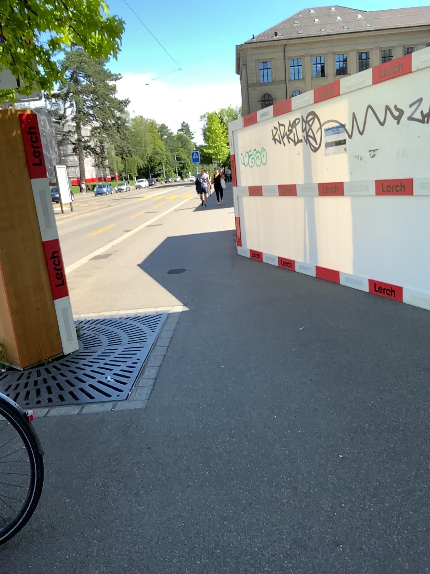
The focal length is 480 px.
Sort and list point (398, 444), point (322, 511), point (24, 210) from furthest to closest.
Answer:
point (24, 210) > point (398, 444) > point (322, 511)

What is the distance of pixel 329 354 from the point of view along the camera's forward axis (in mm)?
3463

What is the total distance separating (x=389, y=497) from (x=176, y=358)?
204 cm

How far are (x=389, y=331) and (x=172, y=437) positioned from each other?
2044 mm

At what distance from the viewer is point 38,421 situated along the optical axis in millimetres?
2945

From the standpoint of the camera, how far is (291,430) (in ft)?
8.31

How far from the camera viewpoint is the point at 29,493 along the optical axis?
6.78ft

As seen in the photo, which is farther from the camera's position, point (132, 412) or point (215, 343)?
point (215, 343)

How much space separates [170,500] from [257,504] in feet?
1.27

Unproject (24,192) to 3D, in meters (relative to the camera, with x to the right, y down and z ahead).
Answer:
(-1.51, -0.73, 3.78)

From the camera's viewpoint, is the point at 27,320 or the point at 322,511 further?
the point at 27,320

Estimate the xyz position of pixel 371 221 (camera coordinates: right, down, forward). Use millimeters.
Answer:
(1538, -624, 4730)

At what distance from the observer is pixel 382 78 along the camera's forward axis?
4.23 meters

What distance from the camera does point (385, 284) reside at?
4.65m

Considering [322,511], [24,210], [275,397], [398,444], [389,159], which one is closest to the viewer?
[322,511]

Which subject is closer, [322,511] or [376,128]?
[322,511]

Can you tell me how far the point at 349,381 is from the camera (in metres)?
3.01

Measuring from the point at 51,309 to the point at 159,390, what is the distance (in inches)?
57.5

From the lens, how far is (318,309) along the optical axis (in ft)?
14.8

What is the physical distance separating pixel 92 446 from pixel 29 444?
2.39 feet

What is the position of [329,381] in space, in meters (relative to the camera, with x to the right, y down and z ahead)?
(0.72, 0.61, 3.04)

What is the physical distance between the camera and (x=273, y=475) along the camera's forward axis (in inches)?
86.3

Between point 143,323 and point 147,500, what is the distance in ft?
9.11
